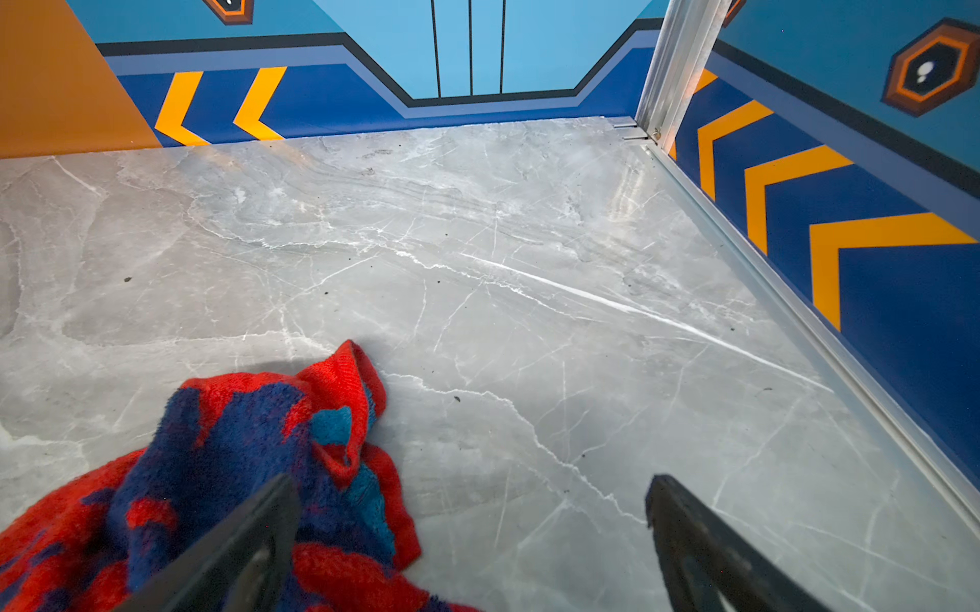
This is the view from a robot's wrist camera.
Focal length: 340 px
> The red-and-blue cloth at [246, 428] sideways from the fingers: how far?
[A] left: 10.5 cm [B] right: 10.5 cm
A
> In this picture, how far from the camera is the red-and-blue cloth?
[A] 4.1 cm [B] 15.3 cm [C] 7.9 cm
B
